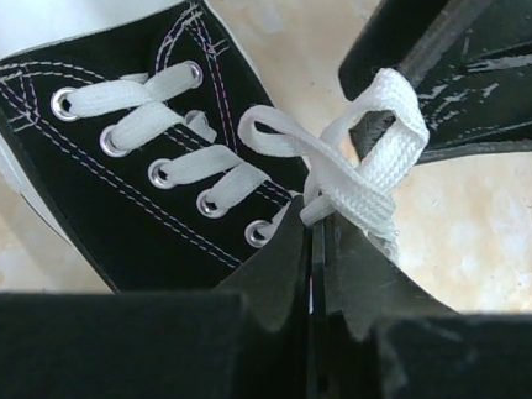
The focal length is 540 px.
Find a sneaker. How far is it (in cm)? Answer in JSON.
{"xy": [110, 84], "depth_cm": 15.6}
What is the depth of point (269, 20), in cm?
23.8
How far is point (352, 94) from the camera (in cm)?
16.8
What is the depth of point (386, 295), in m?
0.080
